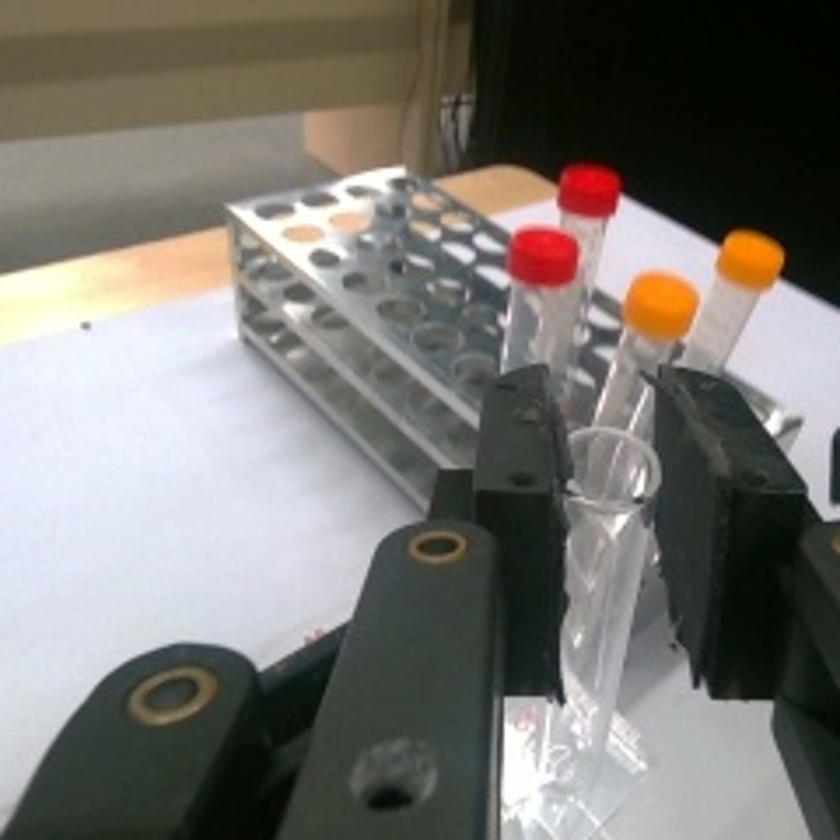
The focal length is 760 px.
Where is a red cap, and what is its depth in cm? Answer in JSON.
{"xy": [544, 246], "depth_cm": 22.0}
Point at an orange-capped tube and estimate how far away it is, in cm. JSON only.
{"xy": [750, 260], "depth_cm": 25.0}
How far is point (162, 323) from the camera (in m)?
0.39
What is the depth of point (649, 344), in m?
0.23
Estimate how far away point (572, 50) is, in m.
1.32
